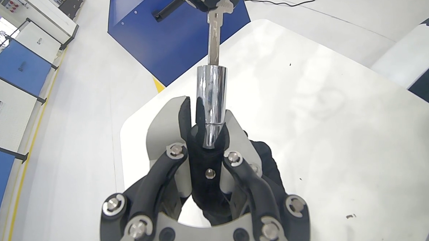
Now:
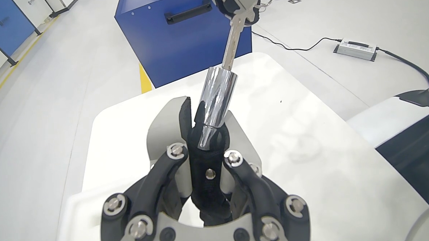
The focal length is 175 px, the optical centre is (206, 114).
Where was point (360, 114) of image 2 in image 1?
[386, 54]
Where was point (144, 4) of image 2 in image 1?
[131, 10]
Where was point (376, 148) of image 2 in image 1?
[409, 88]
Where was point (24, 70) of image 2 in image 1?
[54, 104]
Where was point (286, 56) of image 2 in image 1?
[293, 14]
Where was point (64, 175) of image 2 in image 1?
[113, 186]
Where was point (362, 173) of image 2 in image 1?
[393, 117]
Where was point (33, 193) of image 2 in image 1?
[92, 208]
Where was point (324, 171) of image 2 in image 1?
[350, 126]
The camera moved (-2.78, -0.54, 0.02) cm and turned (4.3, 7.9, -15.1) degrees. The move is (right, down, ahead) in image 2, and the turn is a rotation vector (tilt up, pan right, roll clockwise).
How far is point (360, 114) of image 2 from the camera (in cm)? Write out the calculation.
Same point in image 1: (386, 54)
Lens distortion: too large to triangulate
Estimated depth ~ 66.1 cm
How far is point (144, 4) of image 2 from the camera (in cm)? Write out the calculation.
Same point in image 1: (131, 10)
Lens distortion: small
Without the rotation = (131, 10) rotated by (-4.3, -7.9, 15.1) degrees = (134, 3)
Parallax in x = 134 - 144 = -10 px
Pixels from centre = 134 - 206 = -72 px
Depth = (focal length * move right - pixels from centre * move ahead) / parallax = (175 * (-2.78) - (-72) * 0.02) / (-10) = (-486.5 - (-1.44)) / (-10) = -485.06 / (-10) = 48.5 cm
